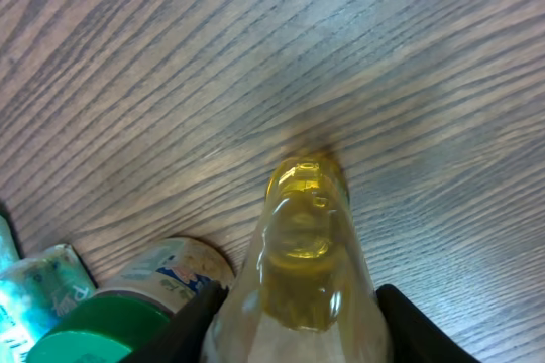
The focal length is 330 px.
- Along the approach direction, how far must the gripper still advance to reach the green lid? Tell me briefly.
- Close to 0.9 in.
- What move in the plane perpendicular to the gripper's axis makes the tool tip face the green lid head-on? Answer in a sentence.
- The offset is 3.1 in left and 1.4 in down.
